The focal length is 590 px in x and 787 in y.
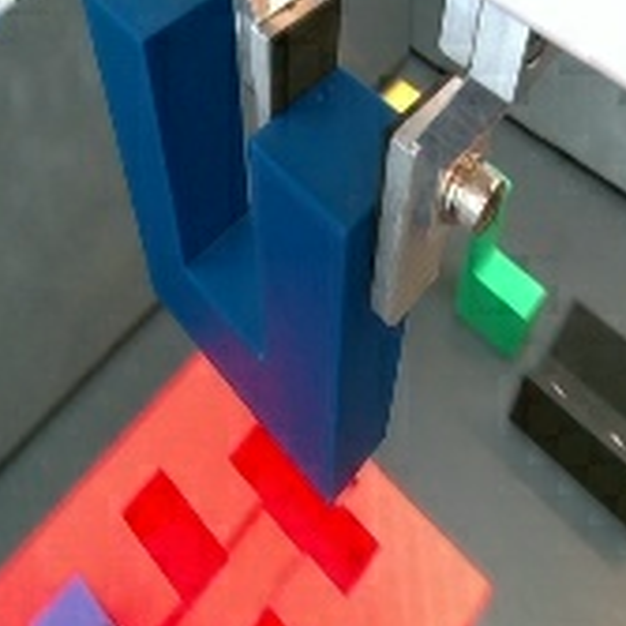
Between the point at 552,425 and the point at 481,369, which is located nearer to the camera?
the point at 552,425

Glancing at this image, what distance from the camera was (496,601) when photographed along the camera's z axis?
0.401 metres

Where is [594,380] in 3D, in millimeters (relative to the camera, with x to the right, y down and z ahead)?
(225, 41, 468)

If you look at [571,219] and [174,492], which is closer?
[174,492]

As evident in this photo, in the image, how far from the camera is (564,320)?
18.80 inches

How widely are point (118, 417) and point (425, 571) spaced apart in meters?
0.258

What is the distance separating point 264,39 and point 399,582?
287 mm

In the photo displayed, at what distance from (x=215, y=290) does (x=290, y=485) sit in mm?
211

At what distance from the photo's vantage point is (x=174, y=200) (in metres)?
0.190

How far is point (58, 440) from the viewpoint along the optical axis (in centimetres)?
46.0

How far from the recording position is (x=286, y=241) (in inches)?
5.69

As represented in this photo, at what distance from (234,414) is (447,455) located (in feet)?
0.550

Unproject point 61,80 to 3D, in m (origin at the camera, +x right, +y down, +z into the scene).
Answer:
(-0.199, -0.138, 0.468)

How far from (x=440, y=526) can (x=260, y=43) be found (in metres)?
0.351

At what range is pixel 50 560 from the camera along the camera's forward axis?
361 millimetres

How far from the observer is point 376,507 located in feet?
1.237

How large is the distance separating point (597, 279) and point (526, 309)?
0.116 metres

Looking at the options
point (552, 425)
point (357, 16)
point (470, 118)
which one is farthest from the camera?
point (357, 16)

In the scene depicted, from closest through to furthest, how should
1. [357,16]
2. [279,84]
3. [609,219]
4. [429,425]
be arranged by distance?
1. [279,84]
2. [429,425]
3. [609,219]
4. [357,16]

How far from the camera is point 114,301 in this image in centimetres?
49.4

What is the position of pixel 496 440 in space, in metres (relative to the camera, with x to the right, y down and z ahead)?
(0.144, 0.075, 0.458)

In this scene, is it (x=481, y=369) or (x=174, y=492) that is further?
(x=481, y=369)

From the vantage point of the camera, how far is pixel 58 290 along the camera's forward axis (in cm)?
46.9
